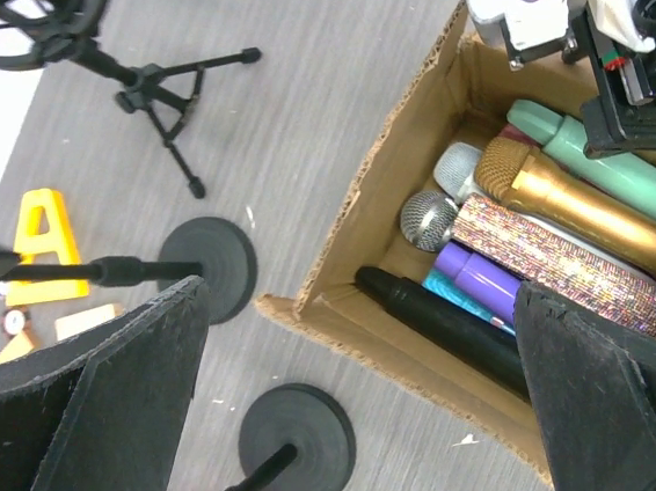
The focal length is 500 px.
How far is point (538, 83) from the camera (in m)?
0.342
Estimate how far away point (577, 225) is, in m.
0.353
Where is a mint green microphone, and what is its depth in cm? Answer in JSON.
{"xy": [621, 174], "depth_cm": 35.1}
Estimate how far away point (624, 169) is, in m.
0.351
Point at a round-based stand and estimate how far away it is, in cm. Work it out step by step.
Position in the image: (209, 241)
Edges: (182, 224), (248, 302)
Size in pixels = √((248 - 182)² + (302 - 224)²) = 102 px
True size ≈ 10.6 cm
Distance = focal length × true size / size in pixels = 500 × 10.6 / 102 = 52.0 cm
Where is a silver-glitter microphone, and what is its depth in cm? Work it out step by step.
Position in the image: (430, 211)
Edges: (419, 248), (435, 191)
Size in pixels = √((435 - 419)² + (248 - 191)²) = 59 px
True size ≈ 4.9 cm
Distance = focal length × true size / size in pixels = 500 × 4.9 / 59 = 41.5 cm
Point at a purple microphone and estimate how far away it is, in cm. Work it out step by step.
Position in the image: (478, 276)
Edges: (470, 297), (494, 264)
Size in pixels = √((494 - 470)² + (297 - 264)²) = 41 px
True size ≈ 3.0 cm
Distance = focal length × true size / size in pixels = 500 × 3.0 / 41 = 36.6 cm
